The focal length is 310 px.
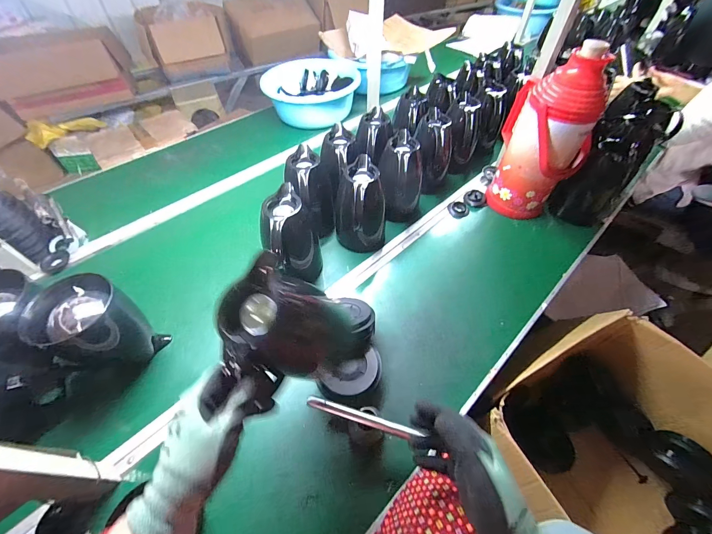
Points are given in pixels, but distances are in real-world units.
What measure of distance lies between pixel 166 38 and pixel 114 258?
1.882 m

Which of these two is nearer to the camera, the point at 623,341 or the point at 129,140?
the point at 623,341

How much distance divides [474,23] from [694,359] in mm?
1980

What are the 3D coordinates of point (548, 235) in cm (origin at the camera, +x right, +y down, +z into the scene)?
(54.4, -8.9, 86.5)

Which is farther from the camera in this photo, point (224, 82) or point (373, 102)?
point (224, 82)

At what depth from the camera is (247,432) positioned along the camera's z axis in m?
0.508

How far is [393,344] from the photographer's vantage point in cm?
61.5

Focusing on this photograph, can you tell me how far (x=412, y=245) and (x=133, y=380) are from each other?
67.1cm

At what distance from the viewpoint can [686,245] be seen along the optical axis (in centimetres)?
130.2

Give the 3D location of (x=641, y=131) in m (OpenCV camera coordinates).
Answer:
(0.747, -0.355, 0.801)

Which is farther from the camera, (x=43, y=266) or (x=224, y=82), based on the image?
(x=224, y=82)

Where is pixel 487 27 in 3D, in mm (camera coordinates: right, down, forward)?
(738, -1348, 1721)

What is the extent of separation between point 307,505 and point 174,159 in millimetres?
1025

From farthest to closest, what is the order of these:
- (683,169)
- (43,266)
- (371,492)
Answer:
(683,169), (43,266), (371,492)

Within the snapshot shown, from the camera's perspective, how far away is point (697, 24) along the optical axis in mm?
1424

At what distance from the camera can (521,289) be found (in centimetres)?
72.6

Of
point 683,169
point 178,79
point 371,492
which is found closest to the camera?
point 371,492

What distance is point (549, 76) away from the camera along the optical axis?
2.176ft

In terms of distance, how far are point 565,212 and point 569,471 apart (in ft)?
2.398

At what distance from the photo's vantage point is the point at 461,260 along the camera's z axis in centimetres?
76.3

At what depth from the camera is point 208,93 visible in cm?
198.2

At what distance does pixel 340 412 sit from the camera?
1.604 ft

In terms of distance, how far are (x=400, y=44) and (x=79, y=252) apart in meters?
1.403
